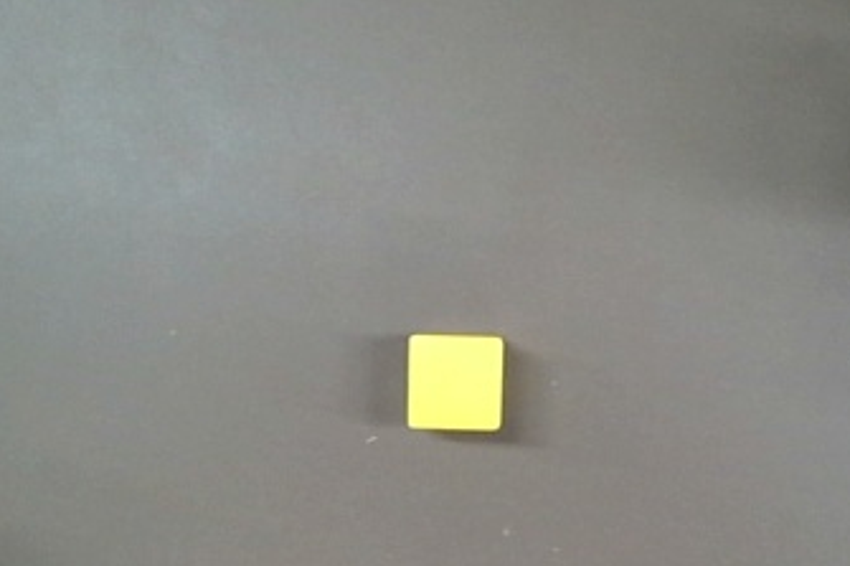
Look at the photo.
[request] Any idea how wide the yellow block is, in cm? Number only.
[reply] 4.8
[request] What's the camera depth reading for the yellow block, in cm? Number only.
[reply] 51.7
